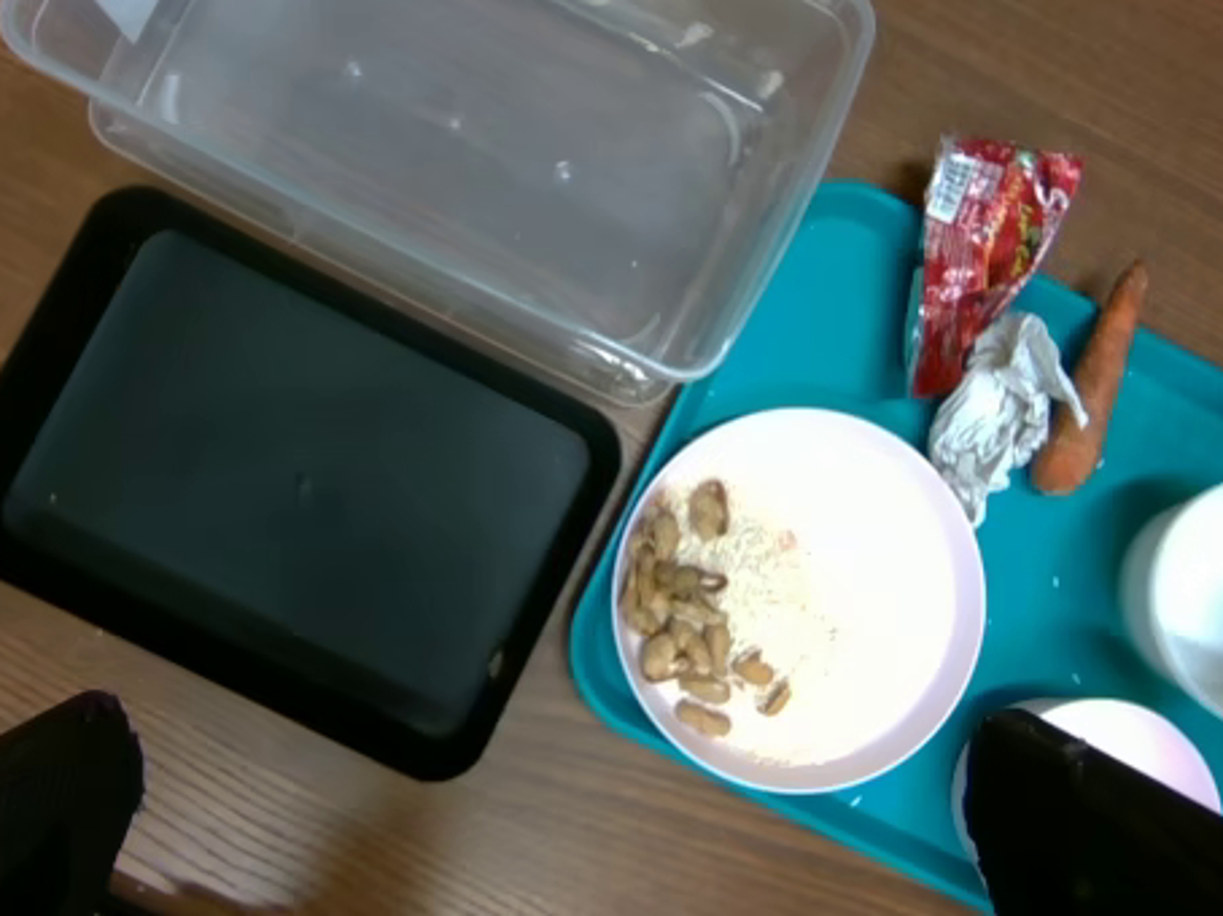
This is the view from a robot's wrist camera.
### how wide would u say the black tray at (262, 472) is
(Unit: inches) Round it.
That'd be about 8 inches.

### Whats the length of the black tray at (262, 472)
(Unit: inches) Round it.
It measures roughly 11 inches.

